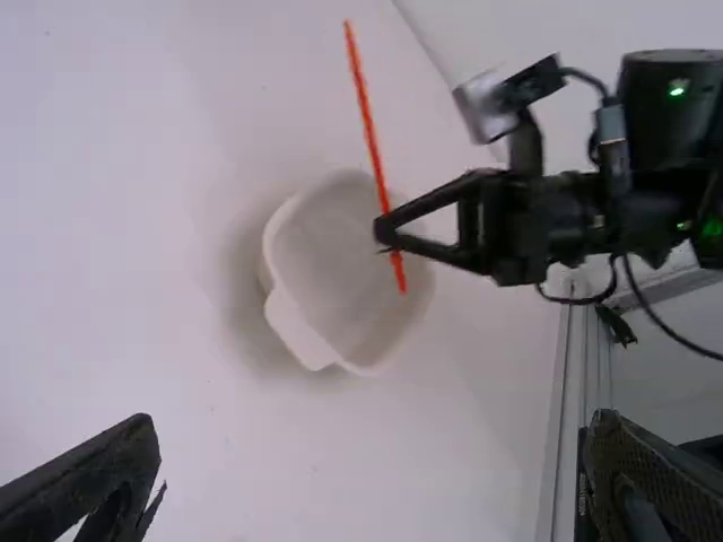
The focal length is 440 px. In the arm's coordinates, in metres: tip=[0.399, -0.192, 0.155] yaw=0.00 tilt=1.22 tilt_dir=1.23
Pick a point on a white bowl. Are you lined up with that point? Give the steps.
White bowl: pixel (306, 339)
Where the gripper would land if lowered vertically: (108, 523)
Error right in the picture ≈ 0.075 m
Error up in the picture ≈ 0.107 m
Picture right, in the arm's axes = (cos(yaw), sin(yaw)) = (cos(0.00), sin(0.00)) = (1.000, 0.000)
Picture up, in the arm's axes = (-sin(yaw), cos(yaw)) = (0.000, 1.000)
Move = error right · picture right + error up · picture up = 0.075 · (1.000, 0.000) + 0.107 · (0.000, 1.000) = (0.075, 0.107) m
Goal = tip + move = (0.399, -0.192) + (0.075, 0.107) = (0.474, -0.085) m
Length of the move = √(0.075² + 0.107²) = 0.131 m
Lined up (within 0.02 m)? 0.131 ≥ 0.02, so no
